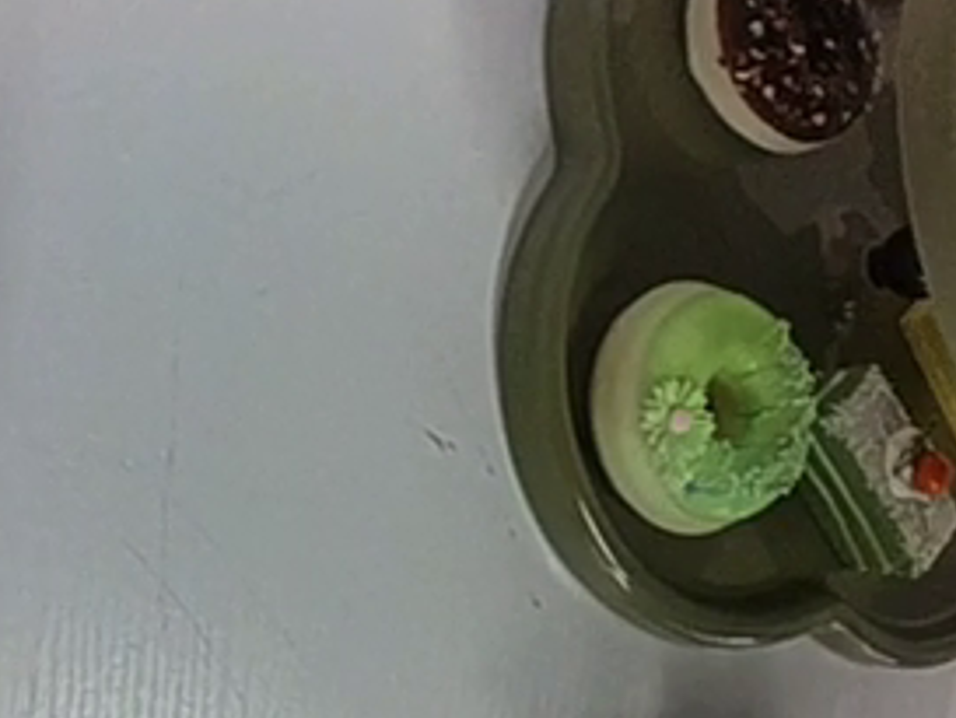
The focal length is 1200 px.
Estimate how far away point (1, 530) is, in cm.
26.5
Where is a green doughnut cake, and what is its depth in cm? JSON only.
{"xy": [702, 383], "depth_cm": 30.6}
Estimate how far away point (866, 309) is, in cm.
37.1
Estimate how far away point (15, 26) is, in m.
0.266
